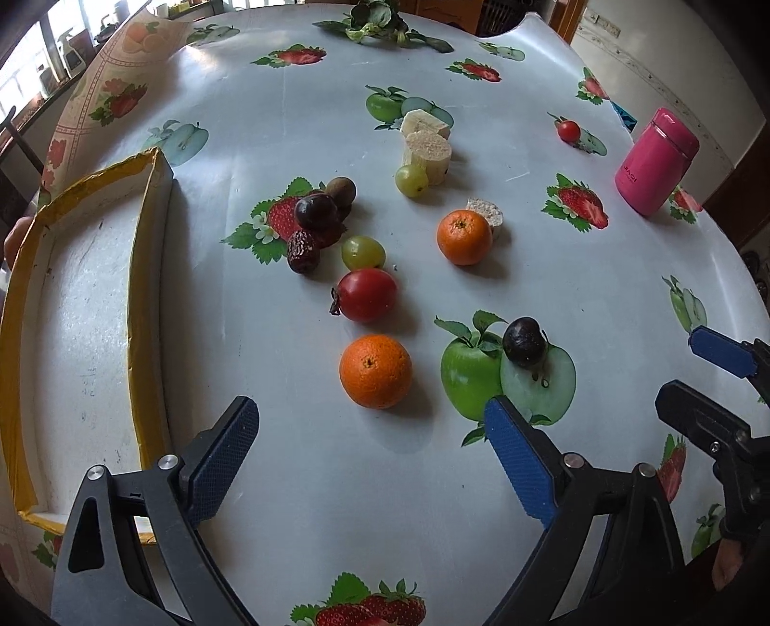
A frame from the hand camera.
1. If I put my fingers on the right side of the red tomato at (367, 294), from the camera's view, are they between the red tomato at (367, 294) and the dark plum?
yes
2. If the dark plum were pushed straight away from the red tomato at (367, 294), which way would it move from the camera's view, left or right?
right
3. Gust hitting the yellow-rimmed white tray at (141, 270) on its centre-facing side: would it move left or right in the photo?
left
